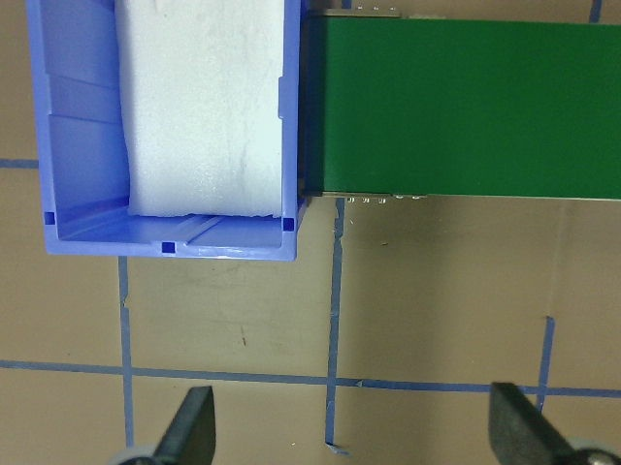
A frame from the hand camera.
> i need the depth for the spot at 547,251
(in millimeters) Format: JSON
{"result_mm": 486}
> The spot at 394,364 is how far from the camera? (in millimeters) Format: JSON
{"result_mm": 517}
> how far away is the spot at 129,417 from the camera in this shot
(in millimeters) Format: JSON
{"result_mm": 543}
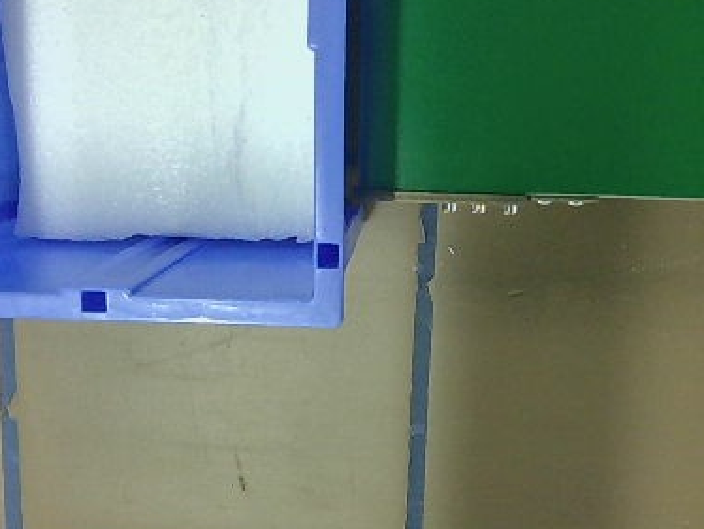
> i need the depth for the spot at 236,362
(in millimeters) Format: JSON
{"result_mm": 505}
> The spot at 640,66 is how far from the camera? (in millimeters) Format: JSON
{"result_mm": 388}
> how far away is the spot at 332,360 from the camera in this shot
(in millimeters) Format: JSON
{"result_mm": 501}
